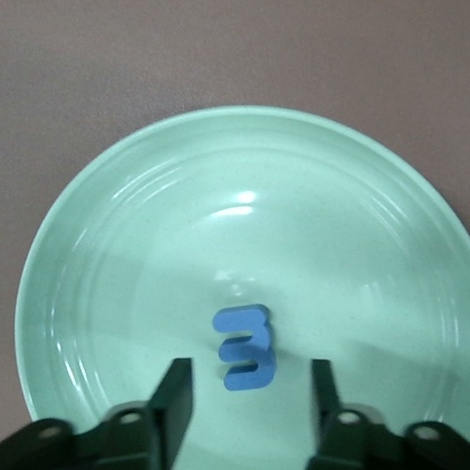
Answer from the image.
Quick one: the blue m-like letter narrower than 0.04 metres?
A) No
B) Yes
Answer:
B)
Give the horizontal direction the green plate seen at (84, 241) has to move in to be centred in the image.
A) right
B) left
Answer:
A)
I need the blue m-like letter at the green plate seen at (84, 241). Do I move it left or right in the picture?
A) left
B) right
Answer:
A)
